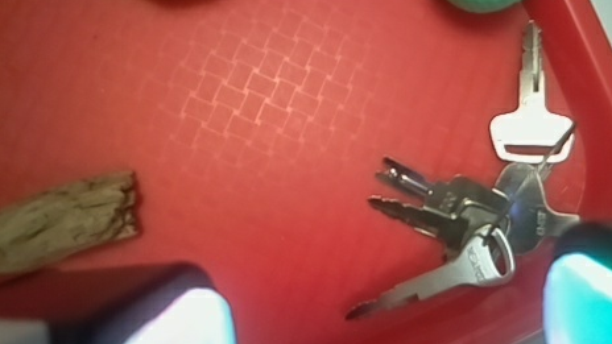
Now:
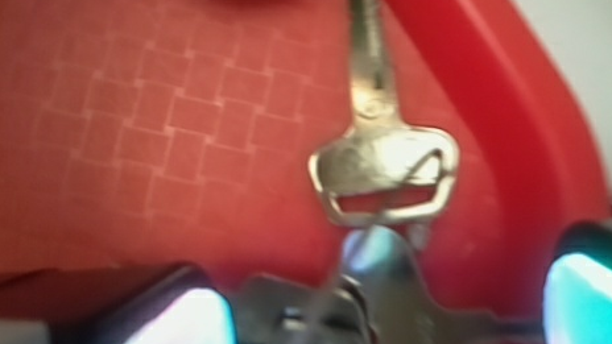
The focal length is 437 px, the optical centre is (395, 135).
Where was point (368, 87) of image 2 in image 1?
[530, 89]
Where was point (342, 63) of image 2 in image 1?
[512, 73]
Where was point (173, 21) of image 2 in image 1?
[428, 33]
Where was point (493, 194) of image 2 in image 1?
[583, 163]
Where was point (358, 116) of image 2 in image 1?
[521, 103]
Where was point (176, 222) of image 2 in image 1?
[415, 140]
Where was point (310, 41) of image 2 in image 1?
[497, 57]
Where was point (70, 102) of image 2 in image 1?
[370, 65]
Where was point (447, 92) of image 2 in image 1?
[567, 100]
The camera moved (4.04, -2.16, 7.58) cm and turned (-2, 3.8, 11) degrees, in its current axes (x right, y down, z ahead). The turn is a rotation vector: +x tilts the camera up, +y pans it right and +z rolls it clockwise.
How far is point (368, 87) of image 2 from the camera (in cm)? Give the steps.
In image 1: (530, 89)
Lens distortion: small
Corrected for the turn = (530, 89) rotated by (2, -3.8, -11) degrees = (487, 53)
Disparity in x = 487 - 368 = 119 px
Pixels from centre = 487 - 395 = 92 px
Depth = (focal length * move right - pixels from centre * move ahead) / disparity = (437 * 4.04 - 92 * 7.58) / 119 = (1765.48 - 697.36) / 119 = 1068.12 / 119 = 9.0 cm
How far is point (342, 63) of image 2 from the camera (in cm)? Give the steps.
In image 1: (512, 73)
Lens distortion: small
Corrected for the turn = (512, 73) rotated by (2, -3.8, -11) degrees = (467, 40)
Disparity in x = 467 - 342 = 125 px
Pixels from centre = 467 - 395 = 72 px
Depth = (focal length * move right - pixels from centre * move ahead) / disparity = (437 * 4.04 - 72 * 7.58) / 125 = (1765.48 - 545.76) / 125 = 1219.72 / 125 = 9.8 cm
